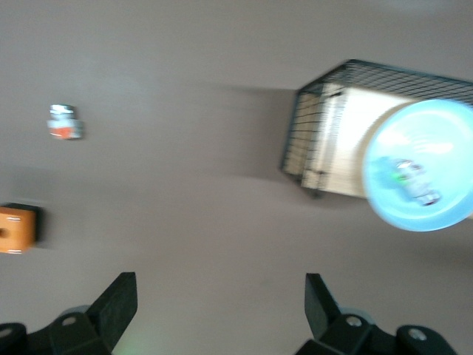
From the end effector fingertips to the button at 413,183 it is 33.4 cm.
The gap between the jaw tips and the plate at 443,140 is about 40.6 cm.
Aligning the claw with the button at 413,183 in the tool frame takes 24.5 cm right and 4.0 cm up.
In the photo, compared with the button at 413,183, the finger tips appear lower.
